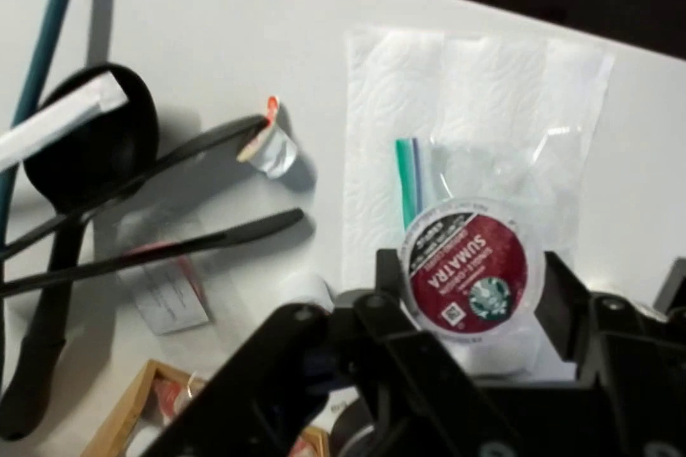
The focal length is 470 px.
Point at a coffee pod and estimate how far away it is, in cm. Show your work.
Location: (468, 272)
Endpoints: (469, 342), (474, 197)
Size in the image = √((474 − 469)² + (342 − 197)²) = 145 px
Physical size ≈ 4.7 cm
Distance from the camera = focal length × physical size / size in the image = 470 × 4.7 / 145 = 15.2 cm
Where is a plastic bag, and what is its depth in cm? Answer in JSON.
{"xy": [516, 172], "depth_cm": 35.3}
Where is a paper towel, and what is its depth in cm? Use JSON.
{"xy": [388, 76], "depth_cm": 30.6}
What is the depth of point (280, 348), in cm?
10.3
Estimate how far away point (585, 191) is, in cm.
37.5
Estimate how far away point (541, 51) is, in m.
0.319
